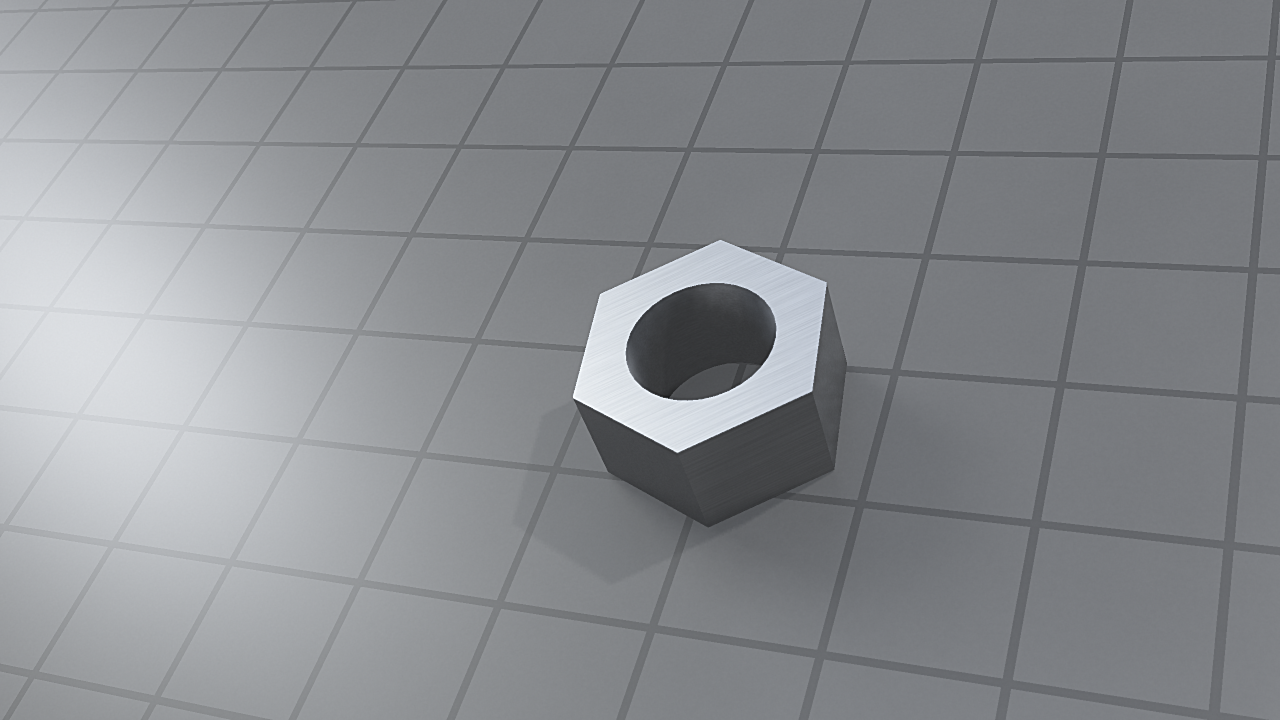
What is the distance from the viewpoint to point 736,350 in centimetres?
25.0

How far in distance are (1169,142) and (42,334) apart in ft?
0.758

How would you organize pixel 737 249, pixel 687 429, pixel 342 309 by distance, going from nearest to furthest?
pixel 687 429 < pixel 737 249 < pixel 342 309

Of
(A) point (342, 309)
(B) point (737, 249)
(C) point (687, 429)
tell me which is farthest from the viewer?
(A) point (342, 309)

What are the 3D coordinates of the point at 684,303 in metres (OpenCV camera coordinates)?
(0.007, -0.009, 0.241)

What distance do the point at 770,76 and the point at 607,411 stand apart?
0.106m

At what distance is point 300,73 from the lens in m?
0.351

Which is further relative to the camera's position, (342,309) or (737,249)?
(342,309)

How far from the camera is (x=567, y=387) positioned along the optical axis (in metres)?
0.260

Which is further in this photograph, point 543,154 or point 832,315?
point 543,154

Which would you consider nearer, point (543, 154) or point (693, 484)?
point (693, 484)

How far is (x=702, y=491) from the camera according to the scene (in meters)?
0.225

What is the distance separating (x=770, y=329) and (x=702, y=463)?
0.030 metres

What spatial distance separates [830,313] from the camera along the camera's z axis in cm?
23.3

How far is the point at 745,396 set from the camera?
22.0 cm

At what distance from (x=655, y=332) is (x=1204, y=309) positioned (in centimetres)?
8.9

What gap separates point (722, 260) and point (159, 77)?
0.193 metres

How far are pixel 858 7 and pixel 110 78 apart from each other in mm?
194

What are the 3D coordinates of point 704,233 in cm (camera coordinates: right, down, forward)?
(1.2, -2.4, 27.6)

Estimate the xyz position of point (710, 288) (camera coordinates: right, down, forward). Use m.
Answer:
(0.012, -0.012, 0.239)

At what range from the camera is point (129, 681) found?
0.243 m

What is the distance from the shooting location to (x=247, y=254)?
0.310 meters

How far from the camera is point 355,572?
0.245m
